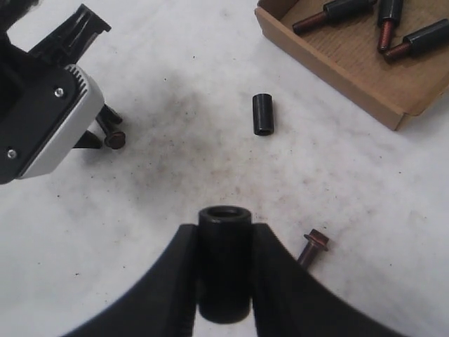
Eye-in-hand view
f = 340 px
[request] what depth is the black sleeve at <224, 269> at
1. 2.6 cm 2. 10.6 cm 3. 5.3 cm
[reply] 2
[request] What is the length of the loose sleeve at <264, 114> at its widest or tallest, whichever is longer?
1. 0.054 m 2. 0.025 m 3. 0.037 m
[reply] 3
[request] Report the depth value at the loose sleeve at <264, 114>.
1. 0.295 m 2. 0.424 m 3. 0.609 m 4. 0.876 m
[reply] 1
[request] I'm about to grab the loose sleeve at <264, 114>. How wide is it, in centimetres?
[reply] 1.8 cm
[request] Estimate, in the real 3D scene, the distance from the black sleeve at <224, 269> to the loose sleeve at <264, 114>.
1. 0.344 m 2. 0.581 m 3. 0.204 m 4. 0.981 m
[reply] 3
